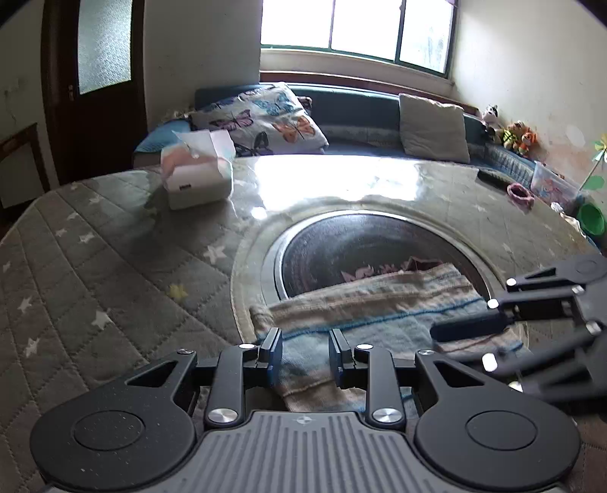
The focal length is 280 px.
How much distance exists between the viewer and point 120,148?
1.60 metres

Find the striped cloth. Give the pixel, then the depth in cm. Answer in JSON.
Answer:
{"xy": [379, 310], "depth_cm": 20.4}

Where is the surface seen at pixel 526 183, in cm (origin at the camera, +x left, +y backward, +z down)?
(-164.4, -156.2, -62.1)

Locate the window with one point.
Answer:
(356,27)

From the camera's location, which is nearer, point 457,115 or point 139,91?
point 139,91

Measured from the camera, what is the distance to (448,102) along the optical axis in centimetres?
215.1

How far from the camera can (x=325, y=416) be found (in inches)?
2.44

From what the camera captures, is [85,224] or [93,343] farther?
[85,224]

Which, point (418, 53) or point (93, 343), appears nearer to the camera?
point (93, 343)

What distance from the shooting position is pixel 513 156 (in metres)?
1.64

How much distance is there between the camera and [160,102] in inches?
56.43

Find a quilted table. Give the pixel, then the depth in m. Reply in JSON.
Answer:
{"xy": [113, 273], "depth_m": 0.240}

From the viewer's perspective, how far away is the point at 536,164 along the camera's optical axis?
1.42 metres

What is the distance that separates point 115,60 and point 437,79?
9.792 ft

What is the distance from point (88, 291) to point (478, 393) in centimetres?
30.5

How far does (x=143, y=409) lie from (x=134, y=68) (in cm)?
209.3

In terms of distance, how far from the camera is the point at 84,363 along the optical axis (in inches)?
6.39

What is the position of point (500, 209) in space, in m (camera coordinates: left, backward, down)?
(-0.371, -0.438, -0.110)

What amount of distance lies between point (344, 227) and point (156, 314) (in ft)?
0.75

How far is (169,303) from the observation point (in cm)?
22.1

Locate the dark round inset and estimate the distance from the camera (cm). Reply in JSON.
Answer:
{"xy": [364, 242], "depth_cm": 31.4}
